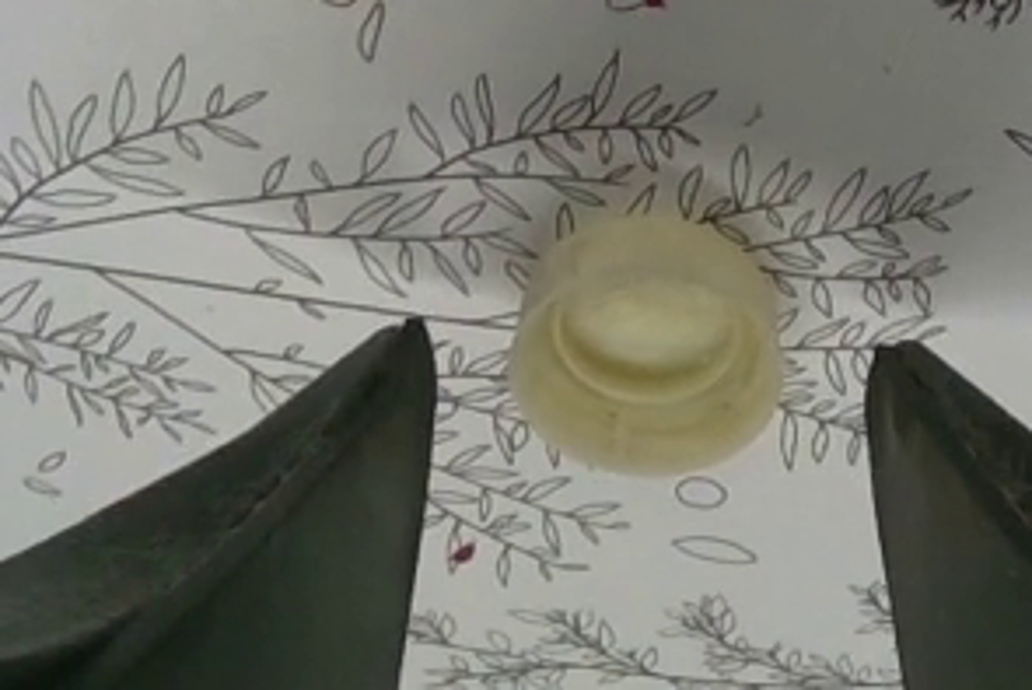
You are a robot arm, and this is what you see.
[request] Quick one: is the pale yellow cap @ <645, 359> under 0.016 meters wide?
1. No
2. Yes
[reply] 1
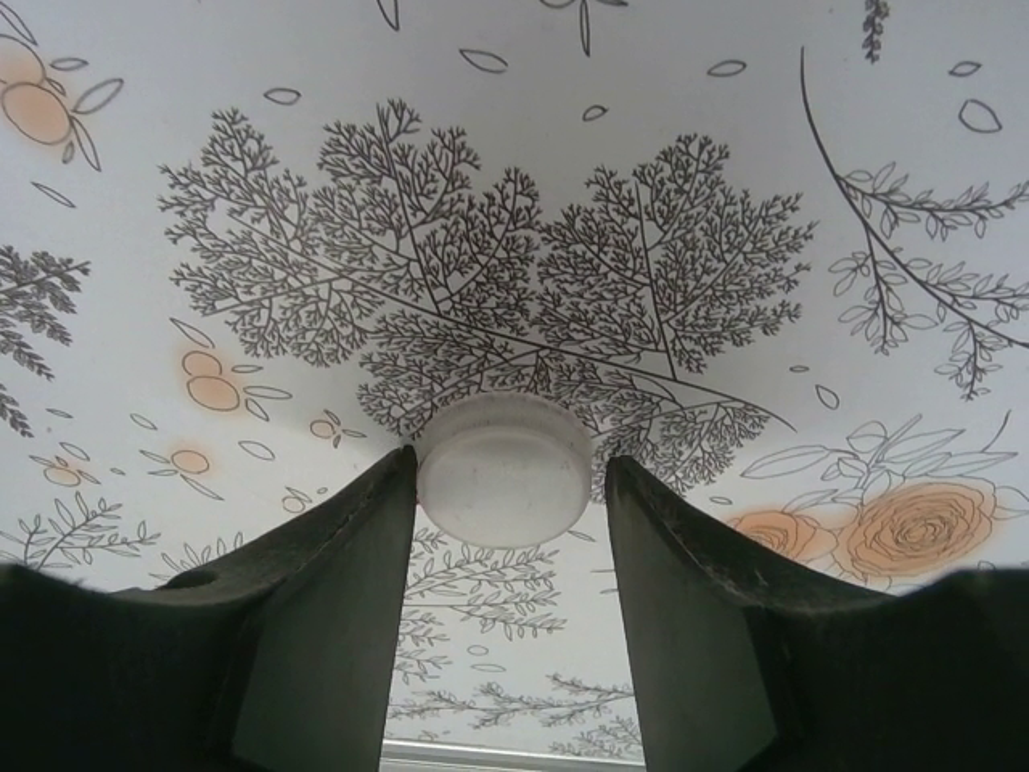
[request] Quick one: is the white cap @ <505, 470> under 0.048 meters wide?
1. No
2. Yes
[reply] 2
